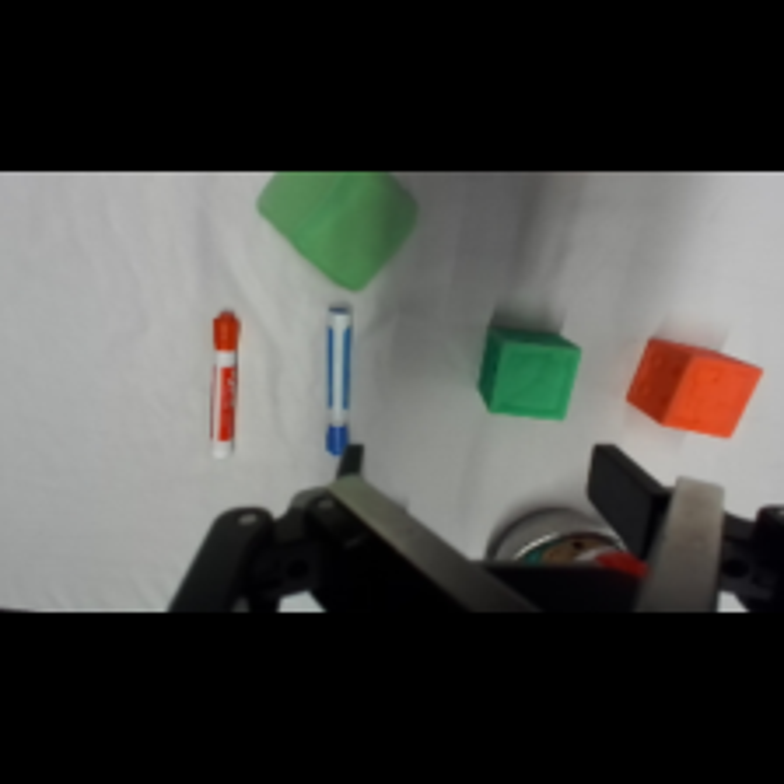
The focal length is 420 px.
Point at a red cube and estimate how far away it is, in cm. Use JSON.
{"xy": [694, 386], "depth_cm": 29.6}
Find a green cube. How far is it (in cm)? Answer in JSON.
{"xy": [530, 369], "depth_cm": 29.7}
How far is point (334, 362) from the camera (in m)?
0.330
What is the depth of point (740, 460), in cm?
37.4
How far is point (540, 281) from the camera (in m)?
0.325
